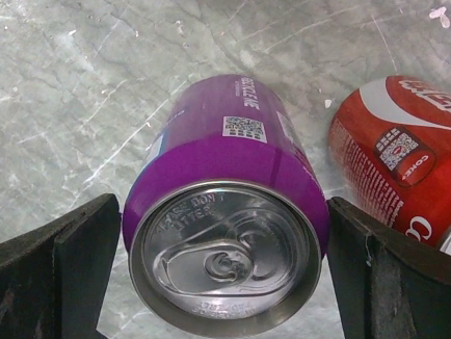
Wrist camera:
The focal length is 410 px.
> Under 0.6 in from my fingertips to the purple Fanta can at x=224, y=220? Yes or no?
No
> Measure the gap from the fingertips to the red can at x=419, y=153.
Close to 6.7 cm.
